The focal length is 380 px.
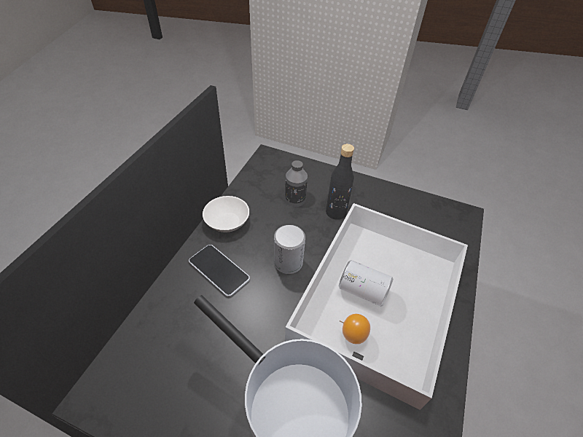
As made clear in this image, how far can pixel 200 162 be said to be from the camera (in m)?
1.273

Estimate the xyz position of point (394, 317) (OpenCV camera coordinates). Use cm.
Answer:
(23.9, 22.8, 87.7)

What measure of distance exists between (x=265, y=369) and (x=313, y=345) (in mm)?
108

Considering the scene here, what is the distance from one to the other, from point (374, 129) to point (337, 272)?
4.170 feet

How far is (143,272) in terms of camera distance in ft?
3.791

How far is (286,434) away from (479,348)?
110.1 cm

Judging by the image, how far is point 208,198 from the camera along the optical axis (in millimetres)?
1412

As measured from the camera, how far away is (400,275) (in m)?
0.954

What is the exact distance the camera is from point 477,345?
4.957ft

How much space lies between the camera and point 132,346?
81.2 centimetres

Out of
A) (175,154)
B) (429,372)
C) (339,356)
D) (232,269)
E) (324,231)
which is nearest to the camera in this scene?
(339,356)

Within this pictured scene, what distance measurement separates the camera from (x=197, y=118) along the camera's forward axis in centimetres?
117.3

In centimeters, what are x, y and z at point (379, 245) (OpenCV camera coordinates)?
(23.5, 7.3, 101.5)

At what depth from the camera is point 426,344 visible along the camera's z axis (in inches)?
32.91

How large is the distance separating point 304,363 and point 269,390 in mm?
89

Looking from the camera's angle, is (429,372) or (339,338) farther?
(339,338)

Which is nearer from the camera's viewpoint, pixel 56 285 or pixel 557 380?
pixel 56 285
